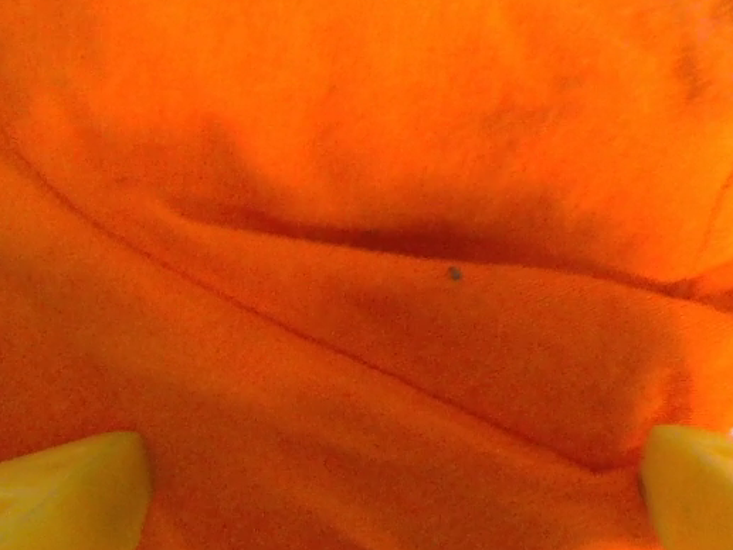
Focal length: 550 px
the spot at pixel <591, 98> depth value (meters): 0.102
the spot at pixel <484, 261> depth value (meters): 0.104
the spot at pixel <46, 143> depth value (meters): 0.099
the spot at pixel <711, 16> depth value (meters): 0.105
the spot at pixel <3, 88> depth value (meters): 0.099
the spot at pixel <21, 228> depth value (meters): 0.096
